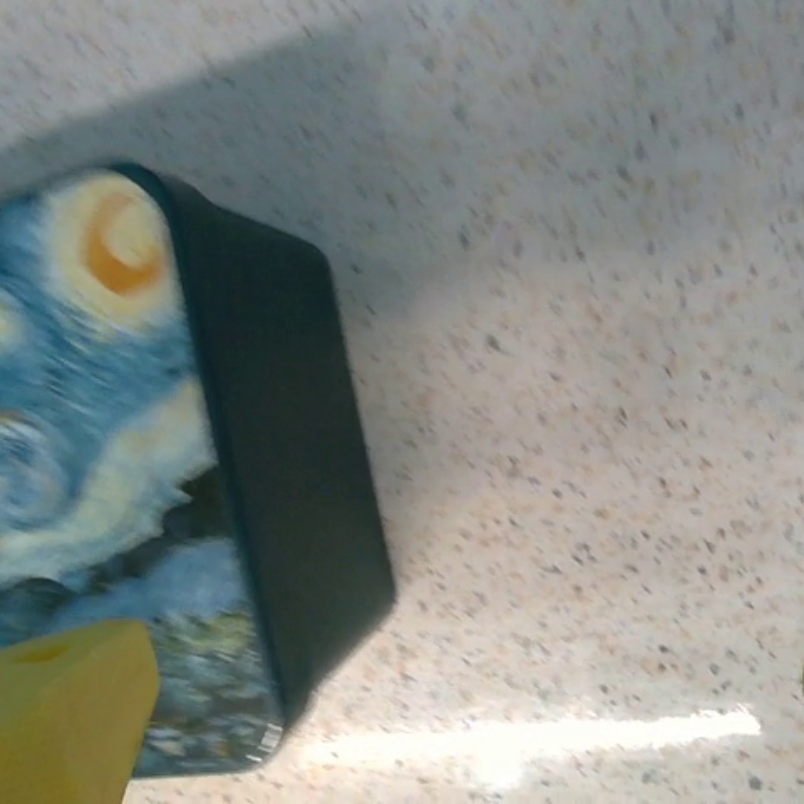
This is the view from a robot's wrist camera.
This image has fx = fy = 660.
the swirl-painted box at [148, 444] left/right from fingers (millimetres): left by 67
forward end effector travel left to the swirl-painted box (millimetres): 48
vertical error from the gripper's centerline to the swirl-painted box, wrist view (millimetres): up by 7
